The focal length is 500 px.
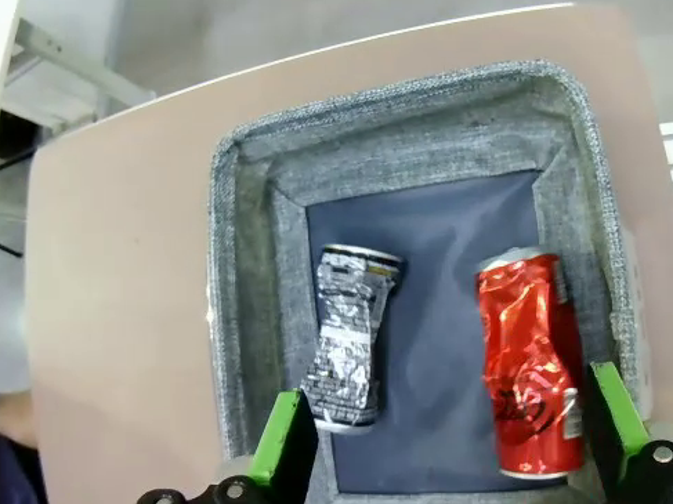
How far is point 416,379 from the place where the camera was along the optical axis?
11.76 inches

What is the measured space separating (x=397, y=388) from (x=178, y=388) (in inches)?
7.40

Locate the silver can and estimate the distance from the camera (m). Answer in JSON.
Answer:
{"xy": [351, 337], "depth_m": 0.287}

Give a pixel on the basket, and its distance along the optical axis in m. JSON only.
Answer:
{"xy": [238, 318], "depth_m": 0.306}

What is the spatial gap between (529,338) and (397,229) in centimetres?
12.1

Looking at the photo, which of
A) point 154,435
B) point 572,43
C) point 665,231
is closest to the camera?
point 665,231

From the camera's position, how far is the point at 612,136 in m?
0.30

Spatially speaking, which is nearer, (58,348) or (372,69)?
(372,69)

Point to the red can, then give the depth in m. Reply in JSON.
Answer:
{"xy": [531, 365], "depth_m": 0.226}

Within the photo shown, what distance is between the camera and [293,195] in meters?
0.34

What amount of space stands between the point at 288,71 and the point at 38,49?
64.9 centimetres

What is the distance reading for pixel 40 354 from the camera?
0.45 m

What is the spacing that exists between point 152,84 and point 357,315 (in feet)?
4.98

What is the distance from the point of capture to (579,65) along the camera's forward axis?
30.5 centimetres

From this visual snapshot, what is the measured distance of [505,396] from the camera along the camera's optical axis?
23.3cm

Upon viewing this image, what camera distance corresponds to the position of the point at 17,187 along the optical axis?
5.875 ft

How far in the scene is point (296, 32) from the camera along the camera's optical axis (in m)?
1.36

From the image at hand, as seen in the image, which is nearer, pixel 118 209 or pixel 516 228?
pixel 516 228

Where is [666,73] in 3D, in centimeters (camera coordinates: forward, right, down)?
(97.8, 79.7, -44.4)

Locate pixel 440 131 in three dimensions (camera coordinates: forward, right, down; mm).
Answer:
(300, 64, -75)
